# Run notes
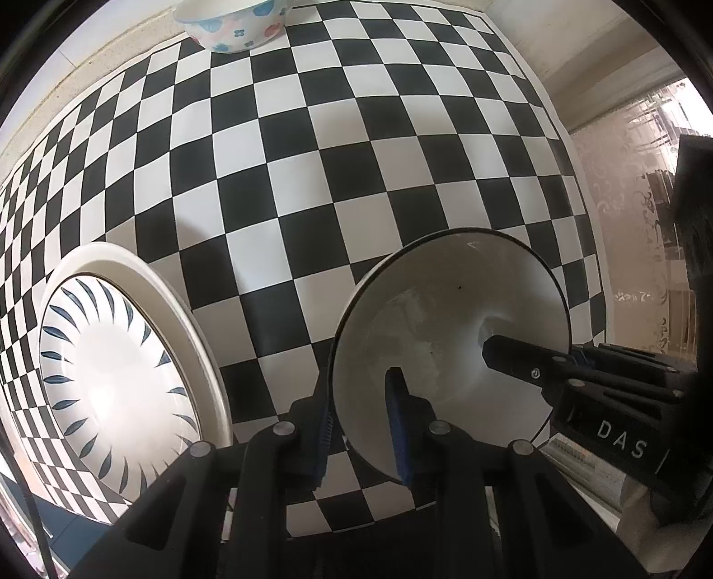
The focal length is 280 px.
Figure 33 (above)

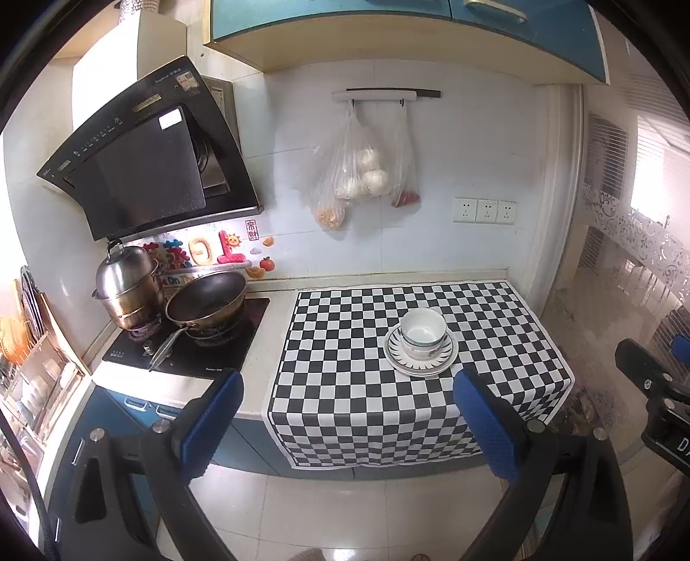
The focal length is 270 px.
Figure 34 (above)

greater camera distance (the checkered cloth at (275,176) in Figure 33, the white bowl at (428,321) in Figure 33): the checkered cloth
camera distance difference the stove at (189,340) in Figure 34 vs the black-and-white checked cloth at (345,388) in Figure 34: 17.8 cm
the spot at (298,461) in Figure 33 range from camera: 6.6 cm
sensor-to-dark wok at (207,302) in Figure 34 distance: 89.8 cm
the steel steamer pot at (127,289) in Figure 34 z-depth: 73.0 cm
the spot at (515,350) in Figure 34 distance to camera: 69.9 cm
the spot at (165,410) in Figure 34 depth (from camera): 65.3 cm
